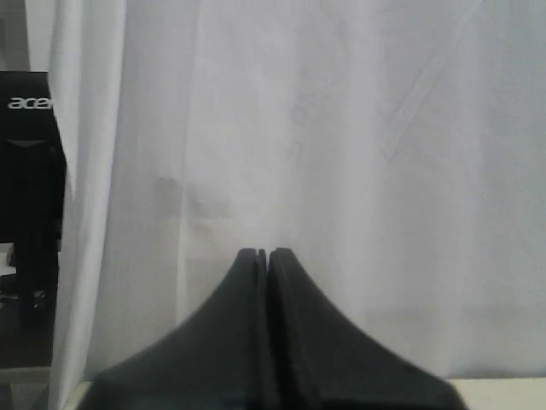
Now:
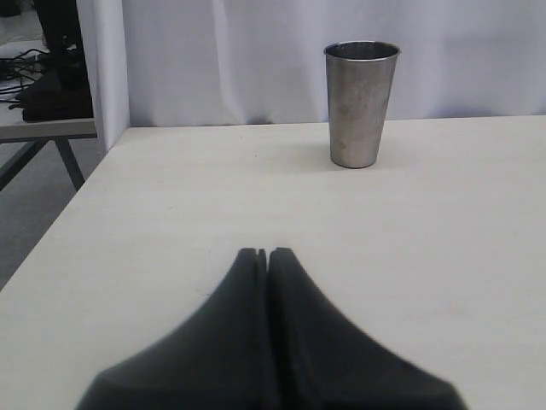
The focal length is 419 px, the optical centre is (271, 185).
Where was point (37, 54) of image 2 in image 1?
[1, 277]
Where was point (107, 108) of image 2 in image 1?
[67, 368]
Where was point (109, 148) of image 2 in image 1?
[61, 409]
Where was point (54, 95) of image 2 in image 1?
[13, 337]
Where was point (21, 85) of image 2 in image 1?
out of view
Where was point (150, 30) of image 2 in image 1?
[120, 299]
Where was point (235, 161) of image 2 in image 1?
out of view
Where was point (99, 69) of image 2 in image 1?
[67, 333]
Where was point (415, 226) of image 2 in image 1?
out of view
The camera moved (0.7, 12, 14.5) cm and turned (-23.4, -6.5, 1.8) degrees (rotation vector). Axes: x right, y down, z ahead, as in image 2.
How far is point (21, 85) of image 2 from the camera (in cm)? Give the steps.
In image 1: out of view, so can't triangulate
Depth: about 94.8 cm
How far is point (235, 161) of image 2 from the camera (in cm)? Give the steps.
In image 1: out of view, so can't triangulate
Depth: about 58.9 cm
